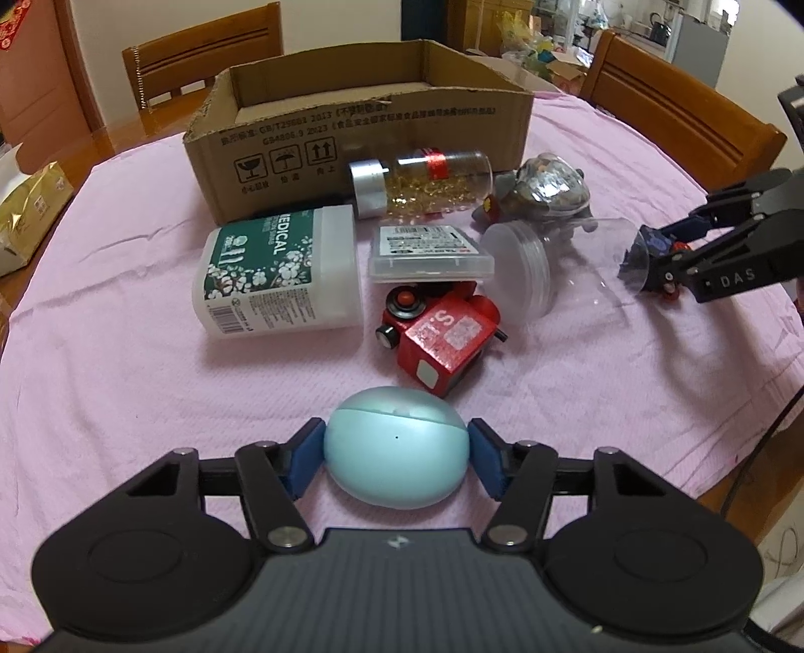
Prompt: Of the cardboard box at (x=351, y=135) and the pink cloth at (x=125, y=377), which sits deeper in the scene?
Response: the cardboard box

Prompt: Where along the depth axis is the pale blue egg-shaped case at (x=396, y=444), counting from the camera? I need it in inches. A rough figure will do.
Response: 5 in

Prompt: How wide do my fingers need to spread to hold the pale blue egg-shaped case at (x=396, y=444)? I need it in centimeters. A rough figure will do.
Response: 6 cm

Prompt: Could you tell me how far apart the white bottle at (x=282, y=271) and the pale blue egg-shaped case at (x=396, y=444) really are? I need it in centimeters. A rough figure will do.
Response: 9 cm

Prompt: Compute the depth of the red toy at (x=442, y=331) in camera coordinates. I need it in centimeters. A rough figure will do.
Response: 16 cm

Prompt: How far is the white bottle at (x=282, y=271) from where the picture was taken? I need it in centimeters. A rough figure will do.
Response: 16 cm

